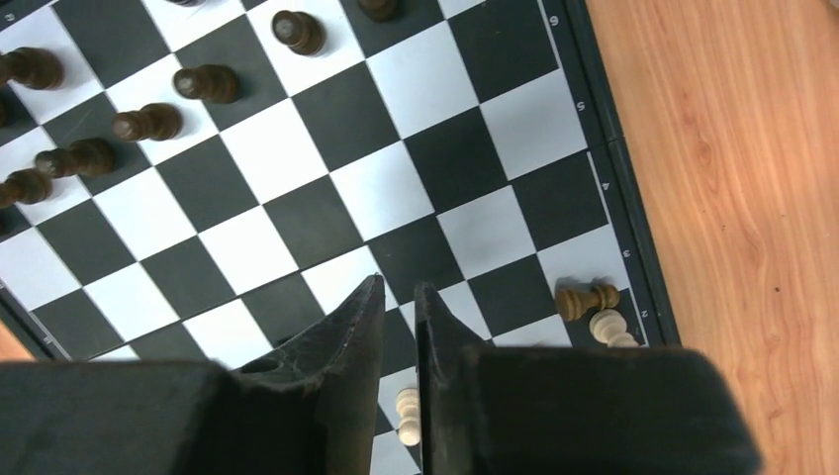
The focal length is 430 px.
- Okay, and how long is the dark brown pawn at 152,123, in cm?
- 2.7 centimeters.
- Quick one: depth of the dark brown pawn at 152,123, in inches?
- 6.6 inches.
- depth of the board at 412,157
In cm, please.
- 18.5 centimeters.
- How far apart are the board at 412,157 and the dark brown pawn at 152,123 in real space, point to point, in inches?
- 4.2 inches.
